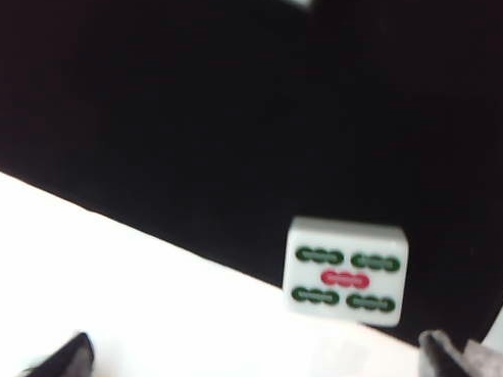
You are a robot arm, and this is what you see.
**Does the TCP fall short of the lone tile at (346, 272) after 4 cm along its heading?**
Yes.

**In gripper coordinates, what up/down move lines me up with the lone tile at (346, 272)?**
Down: 3.7 cm.

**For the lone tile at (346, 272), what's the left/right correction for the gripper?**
Right: 2.6 cm.

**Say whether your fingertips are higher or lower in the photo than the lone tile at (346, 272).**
Lower.

